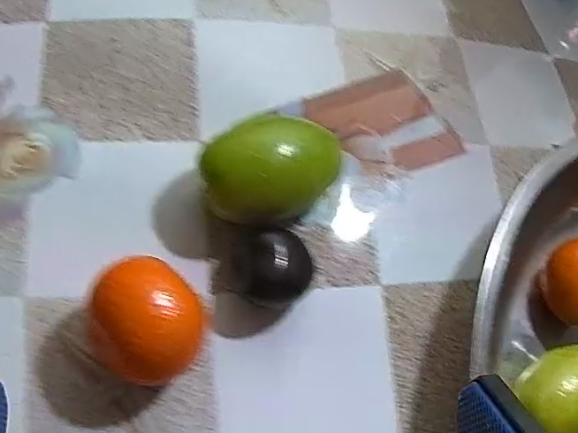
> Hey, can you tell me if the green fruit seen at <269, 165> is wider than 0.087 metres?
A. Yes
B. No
B.
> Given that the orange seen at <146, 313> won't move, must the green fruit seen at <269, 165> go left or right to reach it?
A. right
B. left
B.
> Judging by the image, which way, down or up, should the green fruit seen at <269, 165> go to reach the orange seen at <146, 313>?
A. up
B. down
B.
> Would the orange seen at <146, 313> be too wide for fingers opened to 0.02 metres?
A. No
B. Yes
B.
